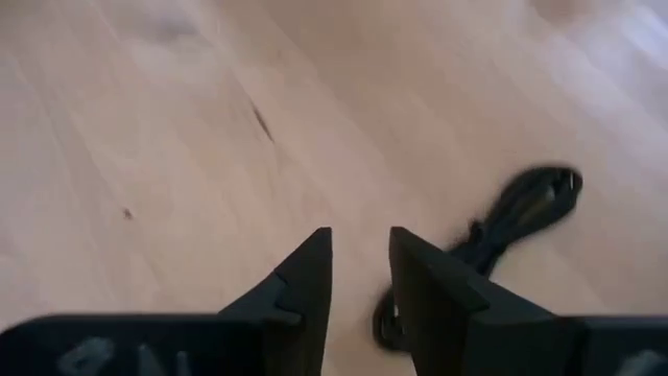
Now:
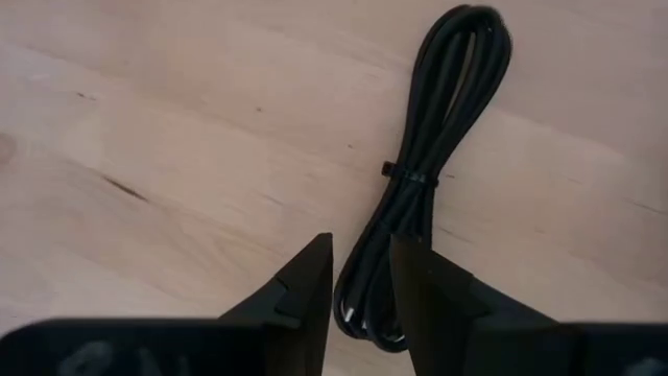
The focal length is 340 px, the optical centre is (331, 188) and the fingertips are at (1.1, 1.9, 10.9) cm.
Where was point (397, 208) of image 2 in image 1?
[470, 251]
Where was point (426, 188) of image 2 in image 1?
[495, 252]
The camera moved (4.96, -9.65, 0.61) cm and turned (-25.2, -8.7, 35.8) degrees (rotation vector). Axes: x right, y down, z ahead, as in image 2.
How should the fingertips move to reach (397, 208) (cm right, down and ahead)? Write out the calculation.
In image 1: (470, 251)
Lens distortion: small
Without the rotation = (470, 251) rotated by (25.2, 8.7, -35.8) degrees = (508, -21)
Disparity in y = -21 - 208 = -229 px
Pixels from centre = -21 - 188 = -209 px
Depth = (focal length · move down - pixels from centre · move ahead) / disparity = (340 · (-9.65) - (-209) · 0.61) / (-229) = (-3281 - (-127.49)) / (-229) = -3153.51 / (-229) = 13.8 cm
Right of the camera = (x - centre x) · depth / focal length = (397 - 331) · 13.8 / 340 = 2.7 cm
Down from the camera = (y - centre y) · depth / focal length = (208 - 188) · 13.8 / 340 = 0.8 cm
From the fingertips = (right, down, depth) - fingertips = (2.7, 0.8, 13.8) - (1.1, 1.9, 10.9) = (1.6, -1.1, 2.9) cm
Is that point where the fingertips would close? no
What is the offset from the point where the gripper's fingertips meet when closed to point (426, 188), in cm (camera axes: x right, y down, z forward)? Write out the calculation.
In image 1: (495, 252)
Lens distortion: small
Without the rotation = (495, 252) rotated by (25.2, 8.7, -35.8) degrees = (537, -41)
Disparity in y = -41 - 188 = -229 px
Pixels from centre = -41 - 188 = -229 px
Depth = (focal length · move down - pixels from centre · move ahead) / disparity = (340 · (-9.65) - (-229) · 0.61) / (-229) = (-3281 - (-139.69)) / (-229) = -3141.31 / (-229) = 13.7 cm
Right of the camera = (x - centre x) · depth / focal length = (426 - 331) · 13.7 / 340 = 3.8 cm
Down from the camera = (y - centre y) · depth / focal length = (188 - 188) · 13.7 / 340 = 0.0 cm
From the fingertips = (right, down, depth) - fingertips = (3.8, 0.0, 13.7) - (1.1, 1.9, 10.9) = (2.7, -1.9, 2.8) cm
Is that point where the fingertips would close? no
